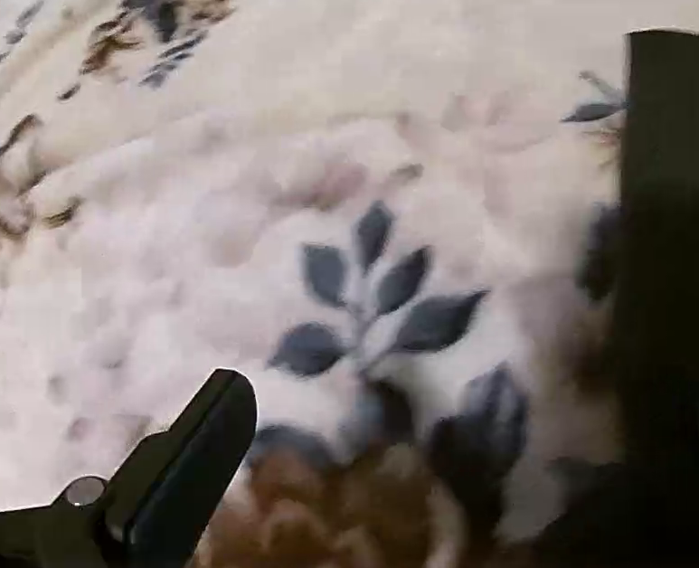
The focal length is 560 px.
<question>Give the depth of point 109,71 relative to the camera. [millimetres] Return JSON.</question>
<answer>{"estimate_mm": 288}</answer>
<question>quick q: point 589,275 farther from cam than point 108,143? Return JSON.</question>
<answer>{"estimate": false}</answer>
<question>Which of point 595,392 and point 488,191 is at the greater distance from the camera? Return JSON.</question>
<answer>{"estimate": "point 488,191"}</answer>
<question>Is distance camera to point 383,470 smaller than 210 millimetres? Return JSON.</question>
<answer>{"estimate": true}</answer>
